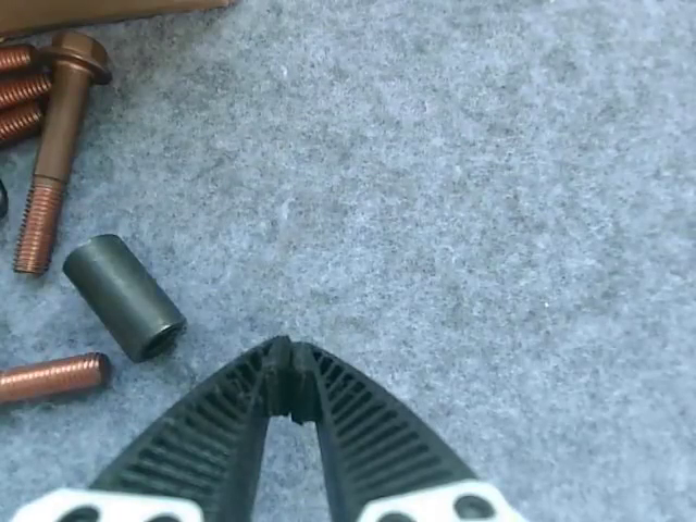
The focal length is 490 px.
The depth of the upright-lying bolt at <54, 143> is 15 centimeters.
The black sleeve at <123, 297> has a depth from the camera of 13 centimeters.
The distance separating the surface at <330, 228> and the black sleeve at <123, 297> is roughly 6 centimeters.
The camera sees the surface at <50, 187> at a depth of 15 centimeters.
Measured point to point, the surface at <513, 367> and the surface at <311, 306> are 6 centimeters apart.
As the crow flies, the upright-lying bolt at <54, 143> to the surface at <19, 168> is 2 centimeters.
